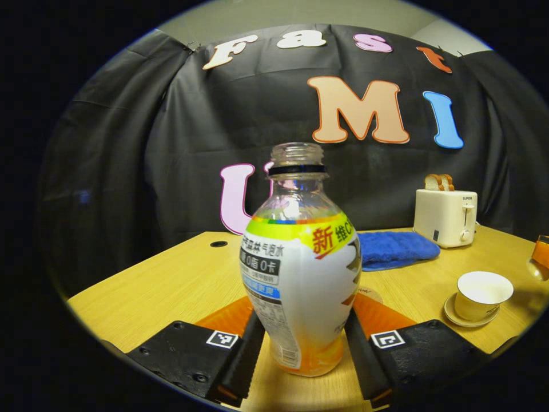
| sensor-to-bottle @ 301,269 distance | 3 in |
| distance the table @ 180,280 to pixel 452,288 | 20 in |
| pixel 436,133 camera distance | 19 in |
